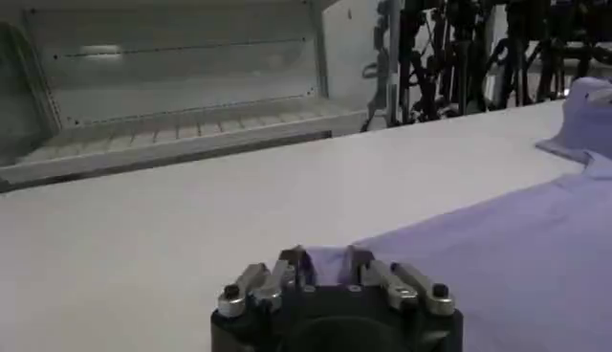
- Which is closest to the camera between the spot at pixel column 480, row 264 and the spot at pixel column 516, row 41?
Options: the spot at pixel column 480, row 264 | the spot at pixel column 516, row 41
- the spot at pixel column 480, row 264
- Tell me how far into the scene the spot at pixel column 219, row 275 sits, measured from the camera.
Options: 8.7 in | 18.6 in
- 8.7 in
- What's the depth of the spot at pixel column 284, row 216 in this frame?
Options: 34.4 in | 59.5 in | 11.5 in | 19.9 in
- 11.5 in
